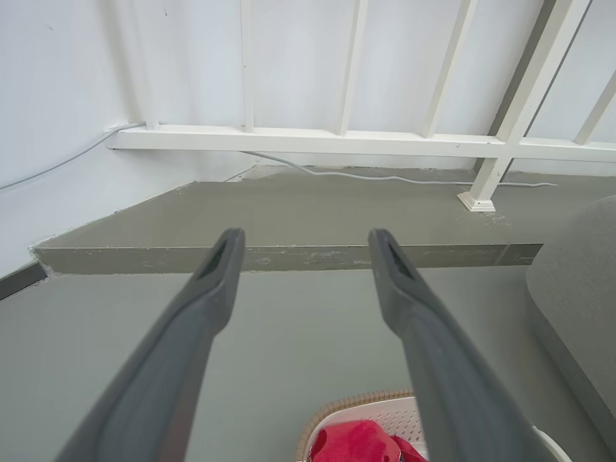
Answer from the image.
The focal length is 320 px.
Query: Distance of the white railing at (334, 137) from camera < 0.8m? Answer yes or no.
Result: yes
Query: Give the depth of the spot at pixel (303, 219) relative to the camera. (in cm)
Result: I'd estimate 73.9cm.
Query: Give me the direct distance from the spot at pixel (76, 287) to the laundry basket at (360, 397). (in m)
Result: About 0.593m apart.
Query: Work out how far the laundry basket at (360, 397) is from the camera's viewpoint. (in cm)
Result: The laundry basket at (360, 397) sits about 37.7cm away.
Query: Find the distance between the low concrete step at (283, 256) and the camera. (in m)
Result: Approximately 0.674m.
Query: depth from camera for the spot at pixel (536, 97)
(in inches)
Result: 25.7in from the camera.
